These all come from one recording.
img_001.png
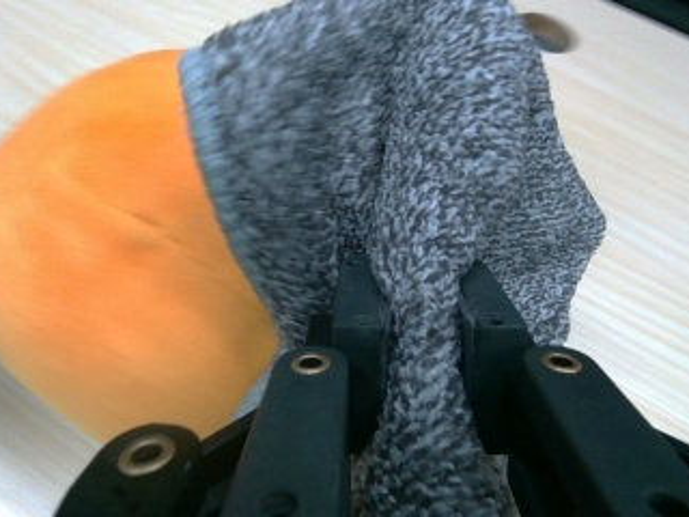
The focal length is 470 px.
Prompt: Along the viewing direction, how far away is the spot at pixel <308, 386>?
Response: 2.6 inches

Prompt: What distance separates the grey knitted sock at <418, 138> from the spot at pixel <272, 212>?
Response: 1.3 inches

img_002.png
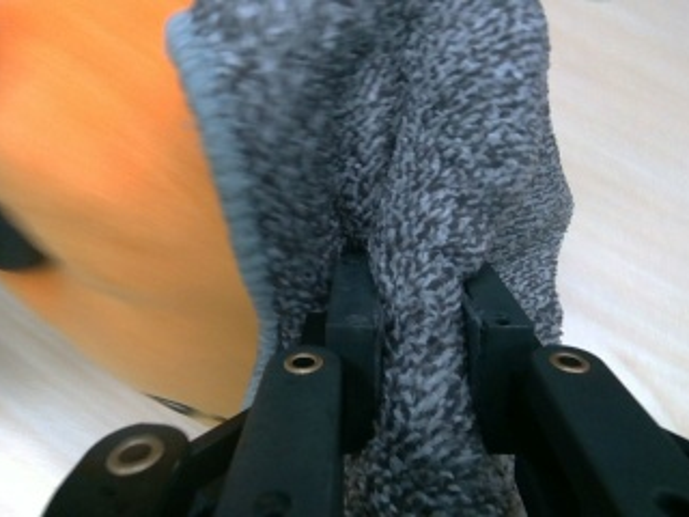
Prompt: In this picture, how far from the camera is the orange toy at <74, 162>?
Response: 4.2 inches

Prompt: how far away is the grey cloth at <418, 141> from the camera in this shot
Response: 3.5 inches

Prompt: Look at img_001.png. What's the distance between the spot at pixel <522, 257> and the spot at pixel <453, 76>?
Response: 2.3 inches

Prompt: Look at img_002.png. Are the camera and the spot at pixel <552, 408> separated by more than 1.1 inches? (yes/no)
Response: yes

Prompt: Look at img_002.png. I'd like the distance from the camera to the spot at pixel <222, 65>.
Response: 3.1 inches

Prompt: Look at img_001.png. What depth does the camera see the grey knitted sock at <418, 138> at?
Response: 3.5 inches

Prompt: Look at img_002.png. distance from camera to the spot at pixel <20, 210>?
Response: 4.5 inches

